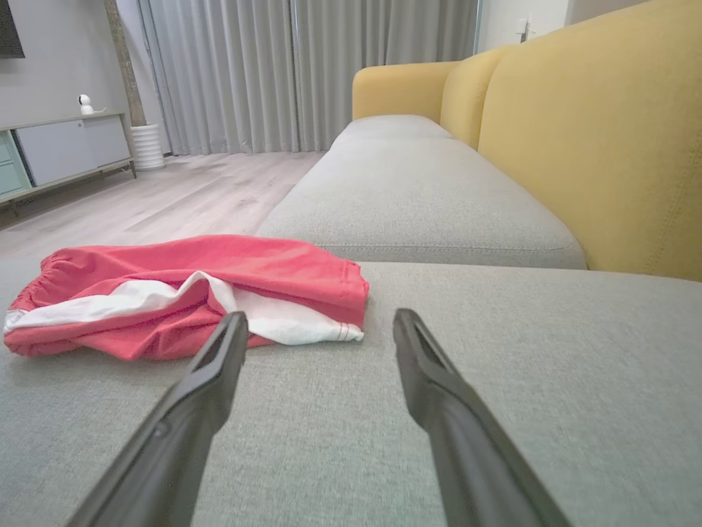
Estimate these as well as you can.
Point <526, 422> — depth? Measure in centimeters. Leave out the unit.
20.8
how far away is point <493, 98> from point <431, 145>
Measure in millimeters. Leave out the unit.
281
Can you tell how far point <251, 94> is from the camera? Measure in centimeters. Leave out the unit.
354.9
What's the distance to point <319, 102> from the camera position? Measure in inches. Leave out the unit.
139.5
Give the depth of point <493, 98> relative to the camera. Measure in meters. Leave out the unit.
1.320
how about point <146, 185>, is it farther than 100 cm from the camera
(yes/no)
Yes.
